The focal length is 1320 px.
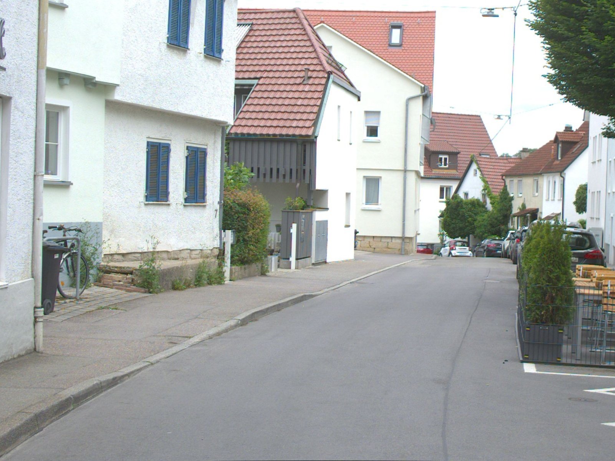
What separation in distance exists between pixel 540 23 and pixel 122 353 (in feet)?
40.3

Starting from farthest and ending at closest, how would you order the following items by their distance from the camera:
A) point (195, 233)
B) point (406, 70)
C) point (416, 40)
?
1. point (416, 40)
2. point (406, 70)
3. point (195, 233)

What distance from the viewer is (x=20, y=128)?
1192 centimetres

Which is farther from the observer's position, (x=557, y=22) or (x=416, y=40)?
(x=416, y=40)

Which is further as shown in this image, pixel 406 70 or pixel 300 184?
pixel 406 70

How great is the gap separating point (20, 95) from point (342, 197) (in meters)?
29.4

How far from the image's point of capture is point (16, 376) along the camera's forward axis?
11388 millimetres

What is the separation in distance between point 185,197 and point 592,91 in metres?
7.58

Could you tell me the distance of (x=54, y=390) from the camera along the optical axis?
34.2 feet

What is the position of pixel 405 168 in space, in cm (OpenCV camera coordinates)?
(438, -273, 5874)

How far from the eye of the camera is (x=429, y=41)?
213 ft

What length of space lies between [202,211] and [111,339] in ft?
33.0

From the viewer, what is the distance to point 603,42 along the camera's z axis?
21.3 m

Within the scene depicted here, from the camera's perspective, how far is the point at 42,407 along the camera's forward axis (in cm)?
932

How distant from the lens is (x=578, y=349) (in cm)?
1616

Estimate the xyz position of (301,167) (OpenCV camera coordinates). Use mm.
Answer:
(-187, -1853, 38897)

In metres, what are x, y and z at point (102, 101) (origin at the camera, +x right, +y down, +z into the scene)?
(-3.31, -2.07, 21.22)

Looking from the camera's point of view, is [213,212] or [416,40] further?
[416,40]

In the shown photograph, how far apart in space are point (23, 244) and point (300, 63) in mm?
30146

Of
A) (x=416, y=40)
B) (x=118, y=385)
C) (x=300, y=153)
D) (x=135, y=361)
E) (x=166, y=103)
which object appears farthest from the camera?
(x=416, y=40)

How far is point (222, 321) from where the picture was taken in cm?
1764

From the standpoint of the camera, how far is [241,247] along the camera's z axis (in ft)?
92.8

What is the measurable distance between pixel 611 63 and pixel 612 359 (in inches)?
324
